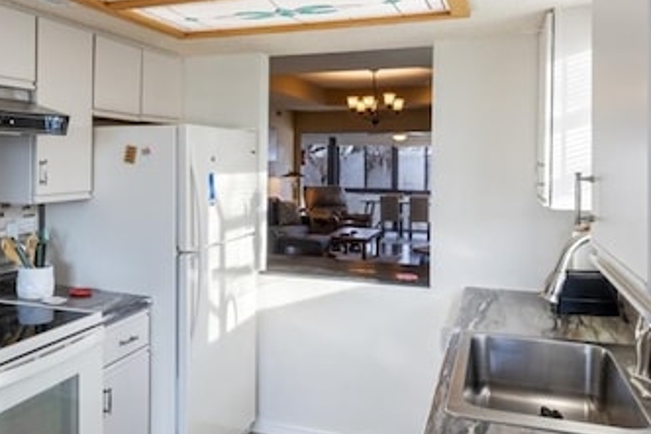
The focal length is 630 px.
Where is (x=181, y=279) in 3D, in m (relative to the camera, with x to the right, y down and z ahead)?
(-0.63, 0.27, 2.69)

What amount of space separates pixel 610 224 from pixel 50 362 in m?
1.73

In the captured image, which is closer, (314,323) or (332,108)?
(314,323)

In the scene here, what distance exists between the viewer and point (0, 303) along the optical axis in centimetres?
242

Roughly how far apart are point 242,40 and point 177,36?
32 centimetres

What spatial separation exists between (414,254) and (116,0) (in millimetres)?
5836

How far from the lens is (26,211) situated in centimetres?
281

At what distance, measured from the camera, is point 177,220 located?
8.70 ft

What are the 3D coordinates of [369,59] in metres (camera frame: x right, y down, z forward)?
(0.26, -0.98, 3.98)

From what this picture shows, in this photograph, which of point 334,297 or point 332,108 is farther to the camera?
point 332,108

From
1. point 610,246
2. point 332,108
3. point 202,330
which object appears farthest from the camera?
point 332,108

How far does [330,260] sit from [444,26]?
1640 mm

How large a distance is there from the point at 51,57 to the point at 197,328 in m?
1.32

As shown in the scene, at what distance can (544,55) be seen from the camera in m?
2.68

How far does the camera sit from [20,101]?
227 cm

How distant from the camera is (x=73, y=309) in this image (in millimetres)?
2376

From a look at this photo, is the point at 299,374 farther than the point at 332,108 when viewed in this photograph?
No

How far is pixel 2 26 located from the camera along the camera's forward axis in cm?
214

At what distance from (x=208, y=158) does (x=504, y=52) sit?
1.51 m

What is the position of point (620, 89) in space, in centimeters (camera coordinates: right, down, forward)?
(43, -19, 101)

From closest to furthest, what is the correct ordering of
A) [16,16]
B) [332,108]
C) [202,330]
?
[16,16] → [202,330] → [332,108]

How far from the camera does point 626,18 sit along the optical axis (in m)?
0.96

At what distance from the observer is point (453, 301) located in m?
3.25
